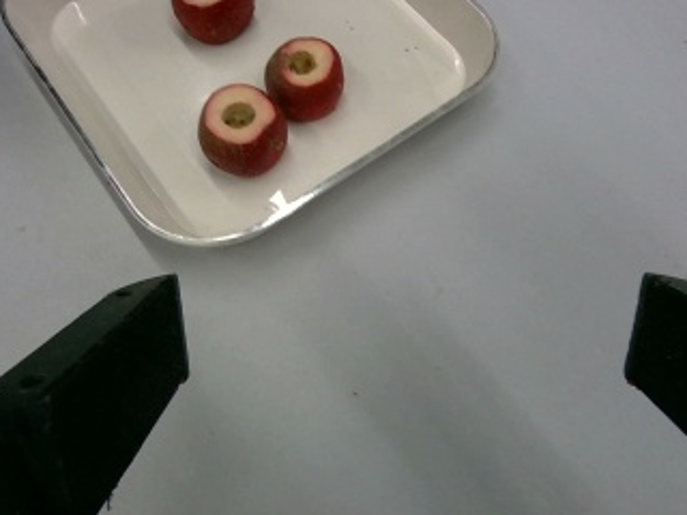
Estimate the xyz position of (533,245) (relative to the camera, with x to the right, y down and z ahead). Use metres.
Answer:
(0.068, -0.004, 0.166)

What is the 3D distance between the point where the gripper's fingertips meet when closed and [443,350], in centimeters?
5.0

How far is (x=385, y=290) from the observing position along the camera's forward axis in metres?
0.159

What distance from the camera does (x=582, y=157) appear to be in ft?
0.588

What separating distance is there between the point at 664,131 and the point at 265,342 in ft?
0.585

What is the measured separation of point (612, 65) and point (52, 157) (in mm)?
229

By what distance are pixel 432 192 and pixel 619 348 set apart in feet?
0.274

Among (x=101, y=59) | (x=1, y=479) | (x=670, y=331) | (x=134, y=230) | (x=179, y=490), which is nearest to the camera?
(x=1, y=479)

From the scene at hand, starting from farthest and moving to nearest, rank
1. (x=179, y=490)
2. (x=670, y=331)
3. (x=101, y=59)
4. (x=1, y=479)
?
(x=101, y=59)
(x=179, y=490)
(x=670, y=331)
(x=1, y=479)

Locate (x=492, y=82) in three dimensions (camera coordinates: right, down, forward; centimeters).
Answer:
(6.2, -7.3, 19.2)

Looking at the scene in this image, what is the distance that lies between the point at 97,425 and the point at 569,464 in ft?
0.437

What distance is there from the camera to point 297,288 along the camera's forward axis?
0.520ft

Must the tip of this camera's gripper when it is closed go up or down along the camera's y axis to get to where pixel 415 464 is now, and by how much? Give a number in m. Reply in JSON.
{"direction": "down", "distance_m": 0.056}

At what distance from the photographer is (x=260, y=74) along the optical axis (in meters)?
0.187

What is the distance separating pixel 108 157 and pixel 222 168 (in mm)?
40

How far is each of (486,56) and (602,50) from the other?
0.064 m

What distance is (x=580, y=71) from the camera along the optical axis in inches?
7.67

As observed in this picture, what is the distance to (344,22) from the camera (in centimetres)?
19.8

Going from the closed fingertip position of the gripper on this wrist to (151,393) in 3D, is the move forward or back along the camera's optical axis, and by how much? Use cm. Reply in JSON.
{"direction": "back", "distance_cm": 3.5}

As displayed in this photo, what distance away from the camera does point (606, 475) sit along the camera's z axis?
138 mm

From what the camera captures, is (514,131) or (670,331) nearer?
(670,331)

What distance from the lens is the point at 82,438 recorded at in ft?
0.203

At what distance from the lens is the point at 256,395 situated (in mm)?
146

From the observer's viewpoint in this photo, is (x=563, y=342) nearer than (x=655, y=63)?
Yes

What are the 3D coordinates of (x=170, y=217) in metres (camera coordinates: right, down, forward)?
(-0.059, -0.014, 0.163)

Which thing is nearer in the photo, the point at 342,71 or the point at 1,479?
the point at 1,479

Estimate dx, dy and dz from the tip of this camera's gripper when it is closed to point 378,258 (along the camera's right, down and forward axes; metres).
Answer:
(-0.001, -0.006, 0.051)
